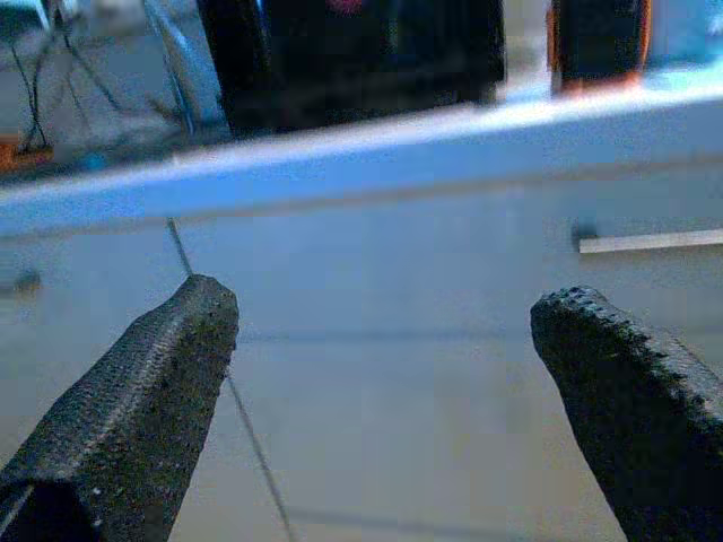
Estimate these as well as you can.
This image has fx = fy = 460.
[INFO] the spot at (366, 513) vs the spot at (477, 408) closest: The spot at (477, 408)
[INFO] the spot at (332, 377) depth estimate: 44.2 centimetres
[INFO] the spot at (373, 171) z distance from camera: 33.4 centimetres
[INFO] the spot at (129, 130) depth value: 98.1 centimetres
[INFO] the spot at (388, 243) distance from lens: 36.3 centimetres
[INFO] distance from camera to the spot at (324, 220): 36.9 centimetres
